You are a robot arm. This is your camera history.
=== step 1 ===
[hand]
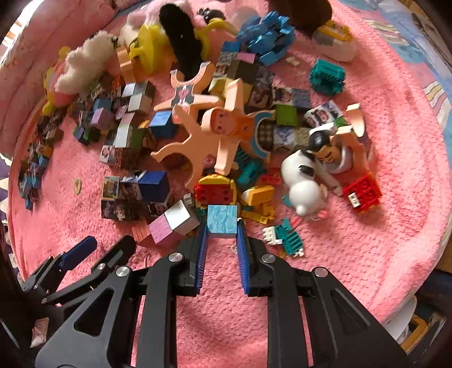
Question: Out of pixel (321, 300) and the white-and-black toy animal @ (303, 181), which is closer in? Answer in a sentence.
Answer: Of pixel (321, 300) and the white-and-black toy animal @ (303, 181), the one in front from the camera's view is pixel (321, 300).

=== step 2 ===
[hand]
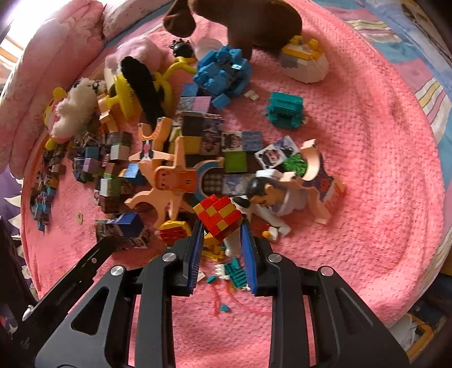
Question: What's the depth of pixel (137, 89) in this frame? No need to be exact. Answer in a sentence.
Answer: The z-distance from the camera to pixel (137, 89) is 7 in.

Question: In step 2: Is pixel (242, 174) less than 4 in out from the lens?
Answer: No

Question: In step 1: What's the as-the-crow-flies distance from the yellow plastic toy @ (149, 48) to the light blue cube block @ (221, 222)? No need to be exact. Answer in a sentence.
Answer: distance from the yellow plastic toy @ (149, 48) to the light blue cube block @ (221, 222) is roughly 8 in

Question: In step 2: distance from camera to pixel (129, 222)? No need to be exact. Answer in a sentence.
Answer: The z-distance from the camera to pixel (129, 222) is 7 in.

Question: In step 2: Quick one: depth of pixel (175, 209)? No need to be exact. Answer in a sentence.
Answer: The camera sees pixel (175, 209) at a depth of 6 in.

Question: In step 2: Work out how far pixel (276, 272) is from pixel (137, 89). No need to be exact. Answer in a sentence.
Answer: In the real scene, pixel (276, 272) and pixel (137, 89) are separated by 9 in, point to point.

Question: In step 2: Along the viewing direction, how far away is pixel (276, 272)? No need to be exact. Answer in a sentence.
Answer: The distance from the camera to pixel (276, 272) is 3 in.

